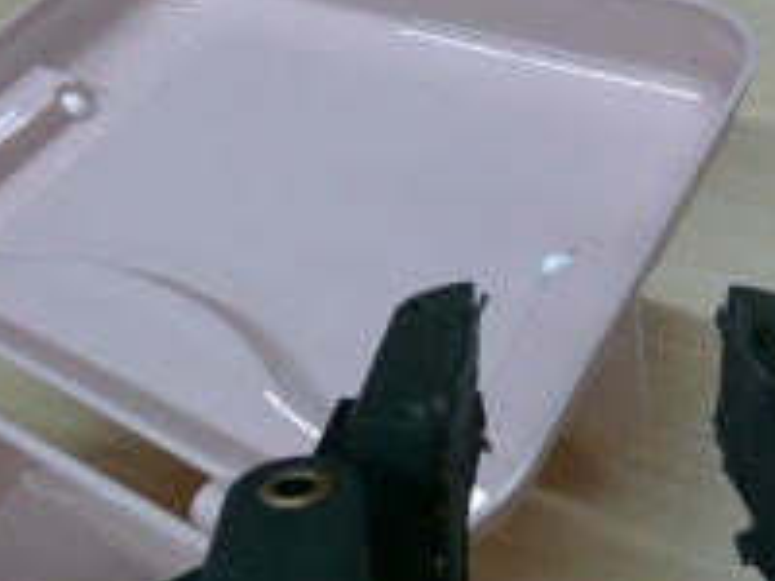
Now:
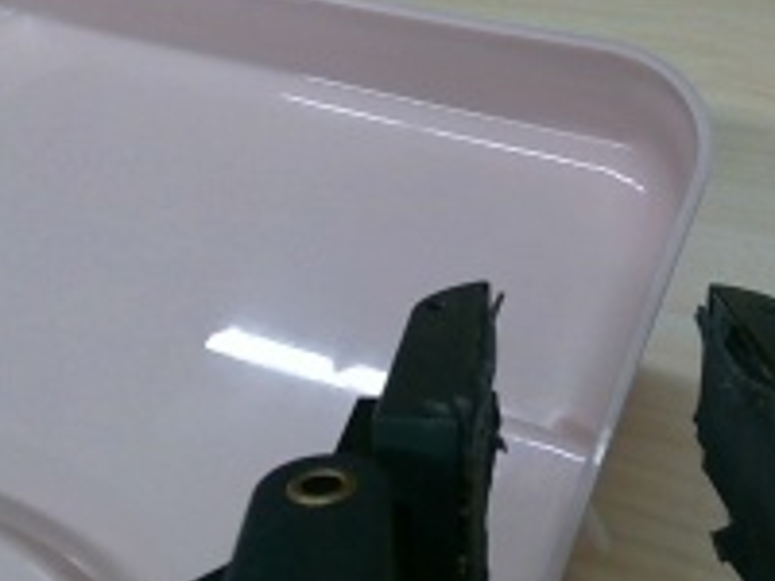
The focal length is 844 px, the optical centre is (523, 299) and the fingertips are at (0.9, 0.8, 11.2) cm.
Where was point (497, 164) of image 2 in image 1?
[585, 95]
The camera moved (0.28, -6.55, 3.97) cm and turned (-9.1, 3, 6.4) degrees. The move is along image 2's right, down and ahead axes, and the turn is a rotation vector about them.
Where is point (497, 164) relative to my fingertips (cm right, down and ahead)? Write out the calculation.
Same point in image 1: (585, 95)
Lens distortion: small
Corrected for the turn = (585, 95) rotated by (9.1, -3, -6.4) degrees = (511, -57)
Shift in y = -57 − 164 = -221 px
Pixels from centre = -57 − 299 = -356 px
Depth = (focal length × move down − pixels from centre × move ahead) / shift = (844 × (-6.55) − (-356) × 3.97) / (-221) = (-5528.2 − (-1413.32)) / (-221) = -4114.88 / (-221) = 18.6 cm
Right of the camera = (x − centre x) × depth / focal length = (497 − 523) × 18.6 / 844 = -0.6 cm
Down from the camera = (y − centre y) × depth / focal length = (164 − 299) × 18.6 / 844 = -3.0 cm
Offset = (right, down, depth) − fingertips = (-0.6, -3.0, 18.6) − (0.9, 0.8, 11.2) = (-1.5, -3.8, 7.4) cm
Between the fingers? no
